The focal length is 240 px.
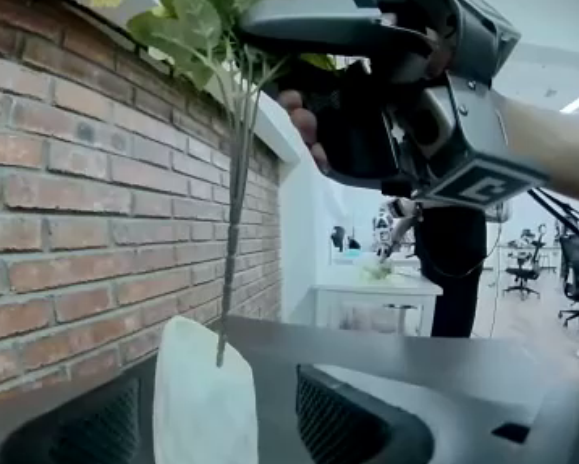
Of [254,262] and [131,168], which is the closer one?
[131,168]

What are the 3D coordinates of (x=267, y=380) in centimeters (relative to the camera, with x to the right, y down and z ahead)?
(-2.8, 26.2, 38.7)

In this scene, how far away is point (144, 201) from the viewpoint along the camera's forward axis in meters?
0.442

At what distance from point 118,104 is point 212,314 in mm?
602

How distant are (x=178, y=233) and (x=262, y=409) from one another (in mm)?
426

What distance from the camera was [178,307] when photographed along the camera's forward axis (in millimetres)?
529

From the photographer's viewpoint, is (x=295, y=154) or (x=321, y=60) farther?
(x=295, y=154)

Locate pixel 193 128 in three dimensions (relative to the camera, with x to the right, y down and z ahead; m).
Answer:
(-0.255, -0.297, 0.623)

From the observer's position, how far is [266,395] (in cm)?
34.6

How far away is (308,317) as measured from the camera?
133.4 cm

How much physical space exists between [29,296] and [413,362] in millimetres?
692

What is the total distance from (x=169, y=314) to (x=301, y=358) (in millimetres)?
315

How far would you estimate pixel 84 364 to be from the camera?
10.71 inches

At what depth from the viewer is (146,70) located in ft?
1.461

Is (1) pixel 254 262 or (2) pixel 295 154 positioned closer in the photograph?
(1) pixel 254 262

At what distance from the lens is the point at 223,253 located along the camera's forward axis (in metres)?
0.760

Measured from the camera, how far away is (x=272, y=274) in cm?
122.4

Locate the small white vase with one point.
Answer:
[202,435]
